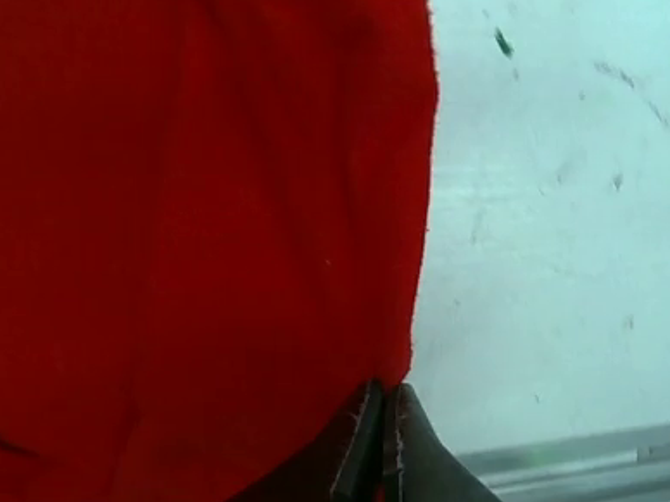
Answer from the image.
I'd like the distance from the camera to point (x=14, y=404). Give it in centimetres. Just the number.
22

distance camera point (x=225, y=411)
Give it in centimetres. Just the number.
21

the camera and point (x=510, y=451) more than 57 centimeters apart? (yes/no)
No.

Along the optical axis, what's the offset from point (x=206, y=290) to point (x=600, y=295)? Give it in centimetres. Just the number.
3

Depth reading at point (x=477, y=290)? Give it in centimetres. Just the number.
24

